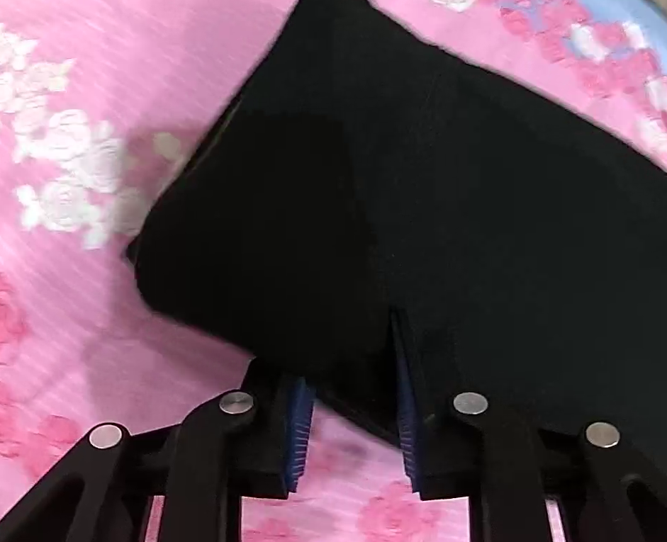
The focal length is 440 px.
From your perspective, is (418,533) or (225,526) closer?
(225,526)

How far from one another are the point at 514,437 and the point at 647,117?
1.036ft

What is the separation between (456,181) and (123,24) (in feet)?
0.594

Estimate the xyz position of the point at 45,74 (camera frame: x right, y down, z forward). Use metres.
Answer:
(-0.144, -0.090, 0.164)

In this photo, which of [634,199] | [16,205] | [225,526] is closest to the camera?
[225,526]

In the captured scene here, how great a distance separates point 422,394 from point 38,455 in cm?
15.5

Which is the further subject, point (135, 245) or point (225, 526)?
point (135, 245)

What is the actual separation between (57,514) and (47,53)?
0.211m

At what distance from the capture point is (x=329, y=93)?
0.527 feet

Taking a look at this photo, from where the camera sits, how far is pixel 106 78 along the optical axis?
0.562 ft

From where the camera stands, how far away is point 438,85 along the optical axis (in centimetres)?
17.3

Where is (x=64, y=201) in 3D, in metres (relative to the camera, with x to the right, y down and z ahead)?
(-0.115, -0.025, 0.159)

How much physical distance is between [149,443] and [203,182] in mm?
90

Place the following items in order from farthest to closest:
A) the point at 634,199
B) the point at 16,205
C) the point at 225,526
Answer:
the point at 634,199 > the point at 16,205 > the point at 225,526

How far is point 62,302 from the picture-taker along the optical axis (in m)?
0.152

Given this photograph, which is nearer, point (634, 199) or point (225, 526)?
point (225, 526)

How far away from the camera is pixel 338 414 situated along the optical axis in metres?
0.170

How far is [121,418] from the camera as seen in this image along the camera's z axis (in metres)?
0.149

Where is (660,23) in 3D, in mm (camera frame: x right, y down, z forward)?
(336, -239, 295)

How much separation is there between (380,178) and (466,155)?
0.132ft

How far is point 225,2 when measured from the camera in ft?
0.637

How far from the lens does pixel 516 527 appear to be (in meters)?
0.050

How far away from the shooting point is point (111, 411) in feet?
0.488
